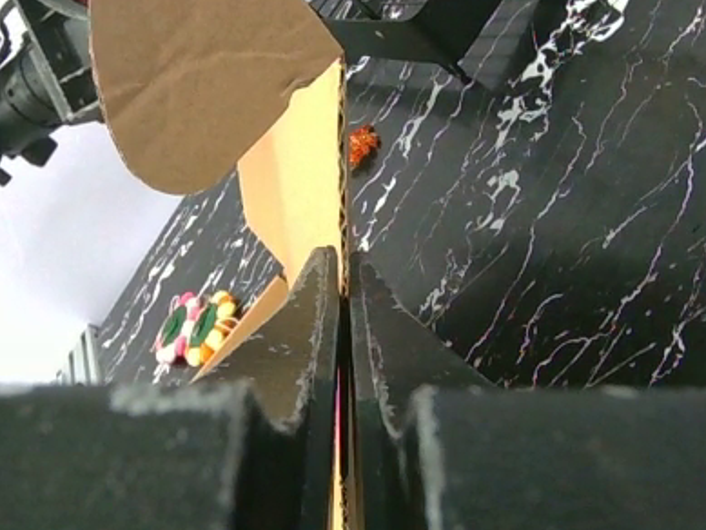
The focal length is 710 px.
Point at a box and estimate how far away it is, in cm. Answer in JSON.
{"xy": [218, 66], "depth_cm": 16.3}
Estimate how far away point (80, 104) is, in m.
0.428
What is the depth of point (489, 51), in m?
0.511
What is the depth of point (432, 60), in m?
0.516
